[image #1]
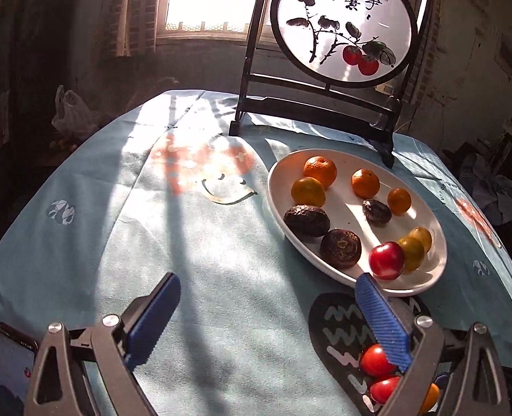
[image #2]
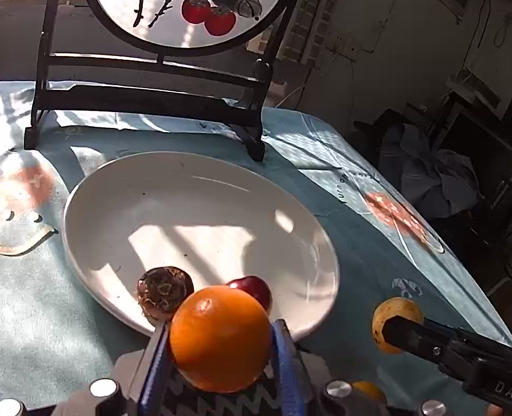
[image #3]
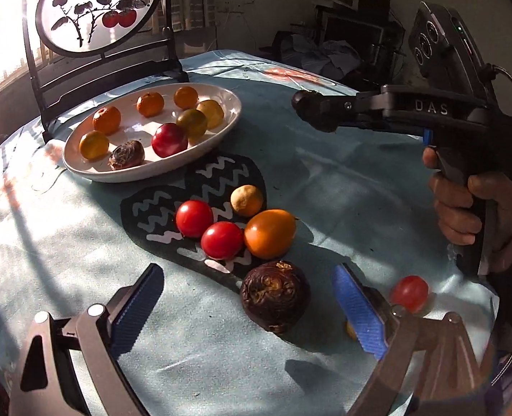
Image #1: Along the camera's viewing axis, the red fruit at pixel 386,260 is 7.5 in out.
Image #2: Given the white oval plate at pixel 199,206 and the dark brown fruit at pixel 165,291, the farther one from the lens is the white oval plate.
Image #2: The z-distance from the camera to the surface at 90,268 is 8.8 in.
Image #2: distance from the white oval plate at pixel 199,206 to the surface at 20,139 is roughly 10.7 in
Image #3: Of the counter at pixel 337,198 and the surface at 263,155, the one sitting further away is the surface at 263,155.
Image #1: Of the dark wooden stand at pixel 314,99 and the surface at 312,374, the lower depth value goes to the surface at 312,374.
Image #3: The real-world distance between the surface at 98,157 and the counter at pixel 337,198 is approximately 11.5 in.
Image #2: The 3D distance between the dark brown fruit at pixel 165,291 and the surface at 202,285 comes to 2.1 in.
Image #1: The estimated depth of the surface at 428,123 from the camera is 37.4 in.
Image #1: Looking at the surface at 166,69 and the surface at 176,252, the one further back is the surface at 166,69.
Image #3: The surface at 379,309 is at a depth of 2.8 in.
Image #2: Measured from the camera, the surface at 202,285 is 10.5 in away.
